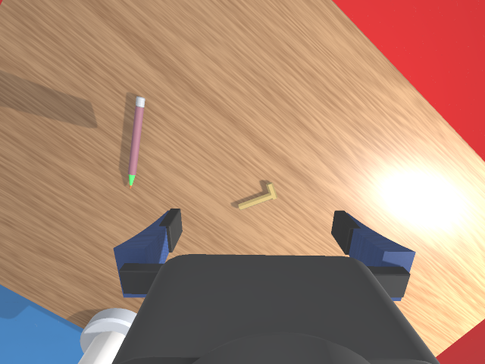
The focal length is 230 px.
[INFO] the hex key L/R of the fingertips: right
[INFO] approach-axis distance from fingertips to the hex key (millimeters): 113
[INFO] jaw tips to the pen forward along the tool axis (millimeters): 112
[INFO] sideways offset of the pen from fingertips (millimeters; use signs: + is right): -129
